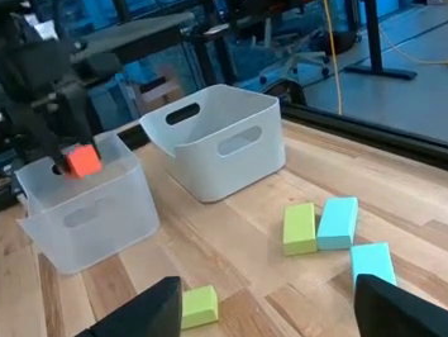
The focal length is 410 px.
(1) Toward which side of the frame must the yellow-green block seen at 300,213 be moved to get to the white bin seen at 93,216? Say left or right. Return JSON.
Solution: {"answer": "left"}
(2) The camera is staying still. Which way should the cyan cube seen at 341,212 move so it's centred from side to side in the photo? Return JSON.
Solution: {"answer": "left"}
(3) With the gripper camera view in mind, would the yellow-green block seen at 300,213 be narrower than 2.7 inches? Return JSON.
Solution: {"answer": true}
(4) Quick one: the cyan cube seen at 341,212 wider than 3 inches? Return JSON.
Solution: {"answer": false}
